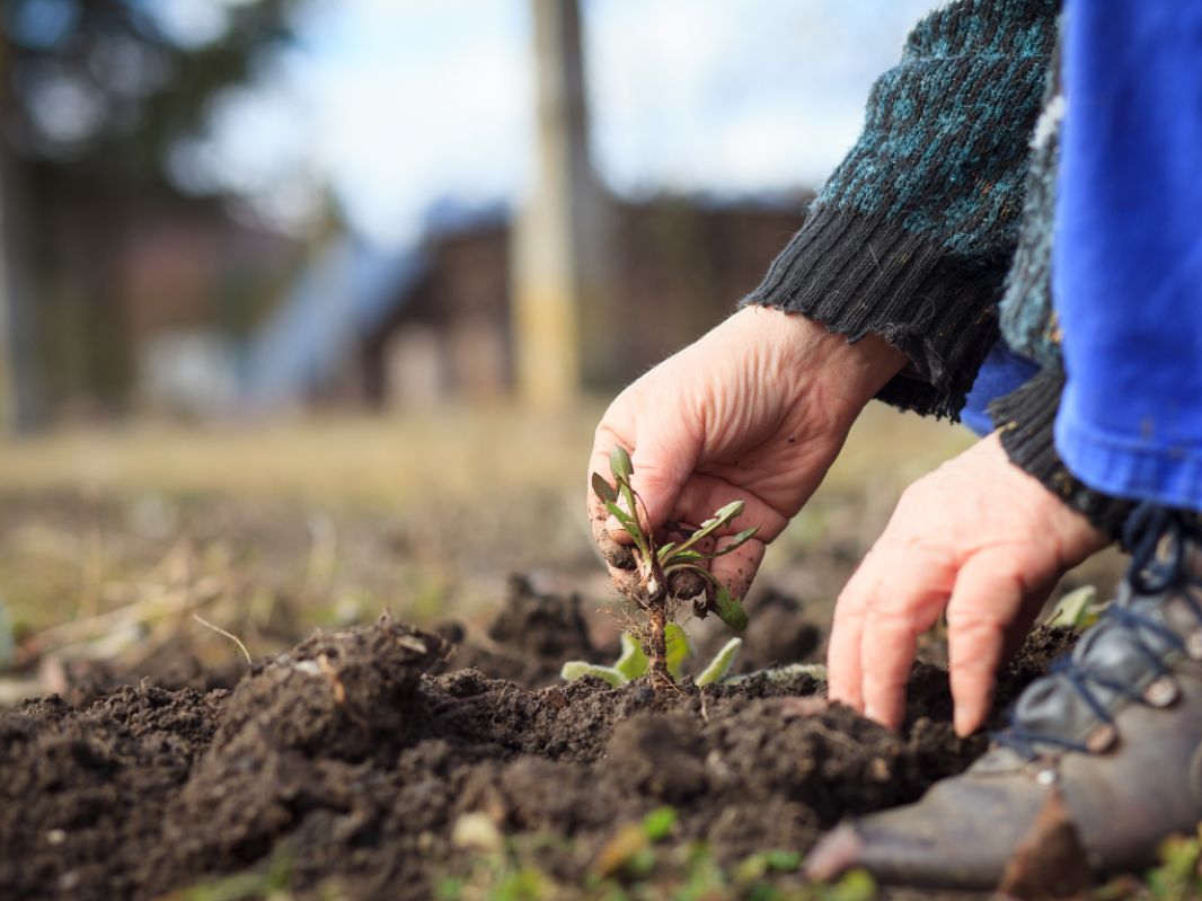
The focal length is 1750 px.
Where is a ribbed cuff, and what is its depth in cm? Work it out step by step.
Position in the image: (892, 299)
Endpoints: (789, 243), (983, 353)
Size in the image = √((983 − 789)² + (353 − 243)²) = 223 px
Real size ≈ 9.1 cm
Distance from the camera = focal length × real size ÷ size in the image = 1750 × 9.1 ÷ 223 = 71.4 cm
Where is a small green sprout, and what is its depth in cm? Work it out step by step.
Position in the image: (670, 561)
Endpoints: (621, 447), (670, 682)
Size in the image = √((670 − 621)² + (682 − 447)²) = 240 px
Real size ≈ 9.2 cm
Distance from the camera = focal length × real size ÷ size in the image = 1750 × 9.2 ÷ 240 = 67.1 cm
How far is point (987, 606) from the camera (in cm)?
57.8
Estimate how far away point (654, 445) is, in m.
0.678
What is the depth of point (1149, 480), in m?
0.553
